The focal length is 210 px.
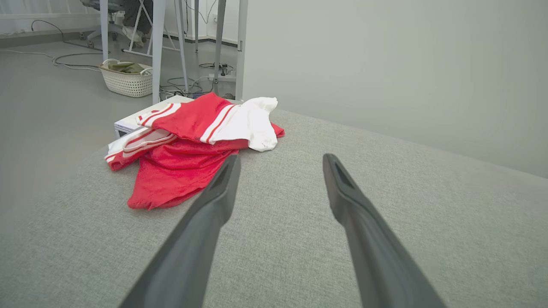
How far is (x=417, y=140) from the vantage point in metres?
0.673

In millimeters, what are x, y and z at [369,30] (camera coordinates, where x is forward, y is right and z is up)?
(572, 269, 325)

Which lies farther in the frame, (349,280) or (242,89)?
(242,89)

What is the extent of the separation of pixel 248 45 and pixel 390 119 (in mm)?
532

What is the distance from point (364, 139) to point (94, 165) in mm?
463

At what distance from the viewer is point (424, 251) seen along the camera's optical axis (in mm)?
226

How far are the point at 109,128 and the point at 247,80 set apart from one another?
71.8cm

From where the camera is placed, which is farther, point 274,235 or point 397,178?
point 397,178

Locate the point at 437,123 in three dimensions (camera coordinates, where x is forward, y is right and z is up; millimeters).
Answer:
(627, 505, 70)

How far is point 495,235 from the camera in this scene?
0.252 meters

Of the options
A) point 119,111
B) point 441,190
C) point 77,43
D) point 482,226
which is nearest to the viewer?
point 482,226

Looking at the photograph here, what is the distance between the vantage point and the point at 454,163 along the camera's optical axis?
15.73 inches

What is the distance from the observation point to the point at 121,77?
1166 mm

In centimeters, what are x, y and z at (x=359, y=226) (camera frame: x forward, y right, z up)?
(6.8, 2.8, -2.6)

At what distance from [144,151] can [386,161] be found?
1.241ft

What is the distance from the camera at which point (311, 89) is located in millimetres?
712

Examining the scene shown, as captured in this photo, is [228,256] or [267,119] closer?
[228,256]

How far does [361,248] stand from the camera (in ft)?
0.207

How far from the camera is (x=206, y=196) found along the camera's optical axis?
0.079 meters

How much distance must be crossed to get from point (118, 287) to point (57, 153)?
0.953 meters

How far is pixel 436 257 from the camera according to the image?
221 mm

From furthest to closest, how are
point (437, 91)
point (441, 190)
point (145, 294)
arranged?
point (437, 91)
point (441, 190)
point (145, 294)

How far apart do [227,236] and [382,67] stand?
0.628 meters
